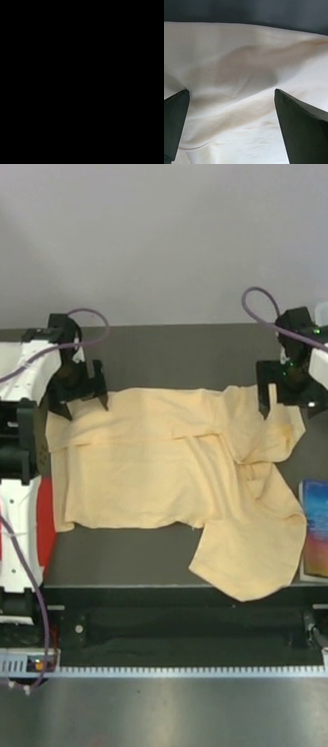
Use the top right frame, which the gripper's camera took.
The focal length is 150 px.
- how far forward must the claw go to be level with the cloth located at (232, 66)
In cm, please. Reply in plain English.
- The remaining forward travel before the fingers are even with the cloth located at (232, 66) is 1.0 cm.
